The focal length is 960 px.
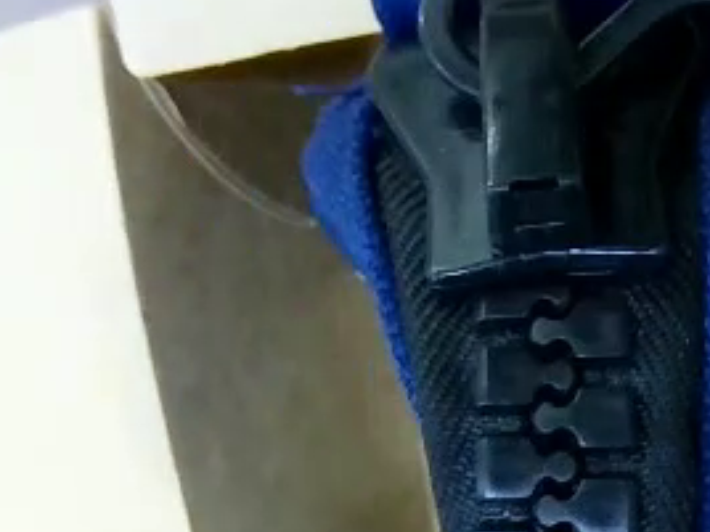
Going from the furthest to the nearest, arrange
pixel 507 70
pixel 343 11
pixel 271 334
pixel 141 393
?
1. pixel 271 334
2. pixel 141 393
3. pixel 343 11
4. pixel 507 70

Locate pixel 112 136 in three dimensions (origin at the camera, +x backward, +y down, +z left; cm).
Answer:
(-15.0, -2.1, 3.9)

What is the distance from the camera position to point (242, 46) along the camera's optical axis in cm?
13.5

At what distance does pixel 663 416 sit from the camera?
0.08 m

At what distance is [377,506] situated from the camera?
0.20m

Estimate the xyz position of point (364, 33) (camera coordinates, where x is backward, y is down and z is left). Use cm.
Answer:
(-12.4, -3.0, -0.1)

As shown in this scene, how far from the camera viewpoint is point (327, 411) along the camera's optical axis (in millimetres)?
191

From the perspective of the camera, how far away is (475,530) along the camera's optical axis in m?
0.08

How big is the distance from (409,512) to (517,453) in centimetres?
14.1

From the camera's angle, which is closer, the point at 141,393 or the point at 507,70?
the point at 507,70

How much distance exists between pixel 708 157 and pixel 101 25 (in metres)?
0.10

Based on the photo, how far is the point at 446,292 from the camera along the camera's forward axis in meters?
0.09

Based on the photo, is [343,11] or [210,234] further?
[210,234]

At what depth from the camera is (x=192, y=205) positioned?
0.16 m

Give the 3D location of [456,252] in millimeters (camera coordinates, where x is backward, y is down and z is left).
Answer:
(-83, -1, -9)

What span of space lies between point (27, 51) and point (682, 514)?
0.13 meters

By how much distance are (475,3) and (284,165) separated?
84mm

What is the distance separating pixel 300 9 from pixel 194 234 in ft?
0.16

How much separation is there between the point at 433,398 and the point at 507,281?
0.042 feet

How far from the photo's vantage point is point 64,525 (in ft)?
0.57

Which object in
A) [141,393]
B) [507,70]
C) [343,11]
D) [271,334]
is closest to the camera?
[507,70]

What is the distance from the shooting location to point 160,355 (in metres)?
0.16
